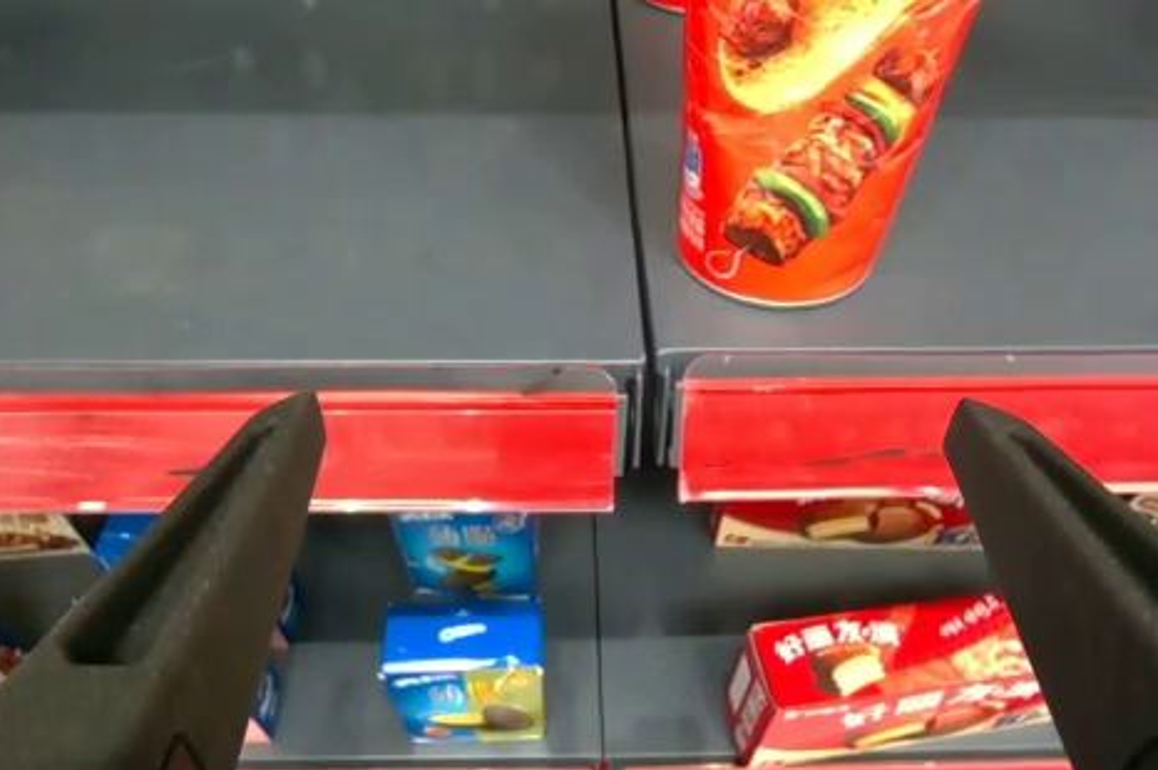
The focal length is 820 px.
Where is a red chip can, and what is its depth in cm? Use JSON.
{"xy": [816, 73], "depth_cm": 20.0}
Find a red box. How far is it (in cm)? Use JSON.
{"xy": [870, 679], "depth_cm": 49.2}
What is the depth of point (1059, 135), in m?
0.313
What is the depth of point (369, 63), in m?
0.355
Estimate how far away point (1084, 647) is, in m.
0.091
